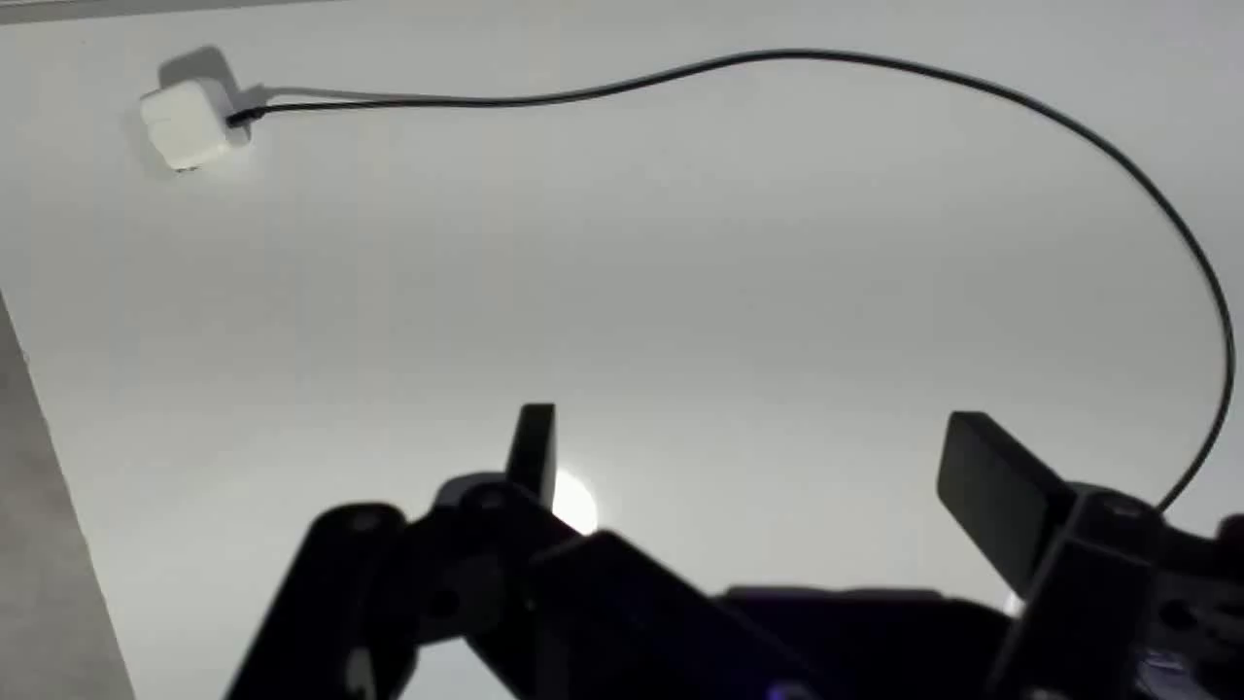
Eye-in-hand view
To pick up the plug, how wide is it across, in cm? Number only. 5.0
